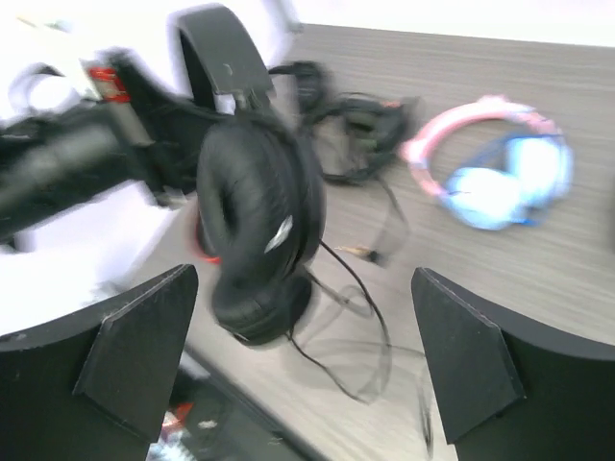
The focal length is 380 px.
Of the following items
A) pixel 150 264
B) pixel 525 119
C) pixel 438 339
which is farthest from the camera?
pixel 150 264

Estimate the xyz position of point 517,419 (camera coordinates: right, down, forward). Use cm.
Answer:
(4.2, 3.8, 7.5)

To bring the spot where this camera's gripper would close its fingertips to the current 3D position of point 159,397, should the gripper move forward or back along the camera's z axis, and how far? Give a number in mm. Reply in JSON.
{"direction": "back", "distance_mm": 34}

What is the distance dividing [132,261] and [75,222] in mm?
154

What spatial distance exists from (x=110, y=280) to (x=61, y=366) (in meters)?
0.814

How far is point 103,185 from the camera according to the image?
24.9 centimetres

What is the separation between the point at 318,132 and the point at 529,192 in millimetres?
382

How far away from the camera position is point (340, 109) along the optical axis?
62.0 centimetres

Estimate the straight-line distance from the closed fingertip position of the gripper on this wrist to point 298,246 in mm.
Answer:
16

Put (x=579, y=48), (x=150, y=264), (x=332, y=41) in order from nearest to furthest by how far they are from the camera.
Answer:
(x=579, y=48) < (x=150, y=264) < (x=332, y=41)

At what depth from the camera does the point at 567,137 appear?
0.521 m

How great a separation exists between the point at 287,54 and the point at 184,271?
0.818m

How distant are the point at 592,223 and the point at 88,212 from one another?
80.8 cm

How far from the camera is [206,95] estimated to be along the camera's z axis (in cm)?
26.3

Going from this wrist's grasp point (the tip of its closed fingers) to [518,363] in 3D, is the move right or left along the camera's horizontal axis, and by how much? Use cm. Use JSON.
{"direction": "right", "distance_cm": 4.5}

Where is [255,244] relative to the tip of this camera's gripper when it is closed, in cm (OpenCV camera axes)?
(-1.9, -1.2, 0.4)

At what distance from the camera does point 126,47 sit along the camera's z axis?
655mm

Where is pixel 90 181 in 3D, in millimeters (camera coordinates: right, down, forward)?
(-141, -32, 241)

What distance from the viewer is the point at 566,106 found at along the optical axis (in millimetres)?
540

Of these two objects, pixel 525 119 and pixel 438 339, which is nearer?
pixel 438 339

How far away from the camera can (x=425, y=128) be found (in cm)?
61.9

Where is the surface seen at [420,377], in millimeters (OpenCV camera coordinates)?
(140, 186, 471)

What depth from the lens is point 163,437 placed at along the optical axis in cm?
56.7

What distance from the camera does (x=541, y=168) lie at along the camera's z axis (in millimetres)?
446

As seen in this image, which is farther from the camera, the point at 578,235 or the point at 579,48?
the point at 579,48

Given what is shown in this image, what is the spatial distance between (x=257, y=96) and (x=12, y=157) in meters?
0.169

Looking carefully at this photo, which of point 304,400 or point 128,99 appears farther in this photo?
point 304,400
